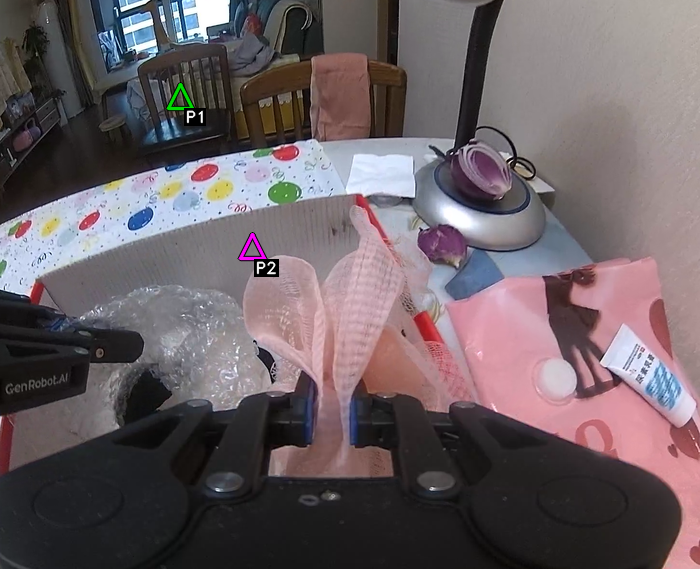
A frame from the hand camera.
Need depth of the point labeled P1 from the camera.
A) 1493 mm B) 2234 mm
A

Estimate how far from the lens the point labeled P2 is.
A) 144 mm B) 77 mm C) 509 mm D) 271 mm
D

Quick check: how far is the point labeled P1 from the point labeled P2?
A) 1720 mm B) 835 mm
A

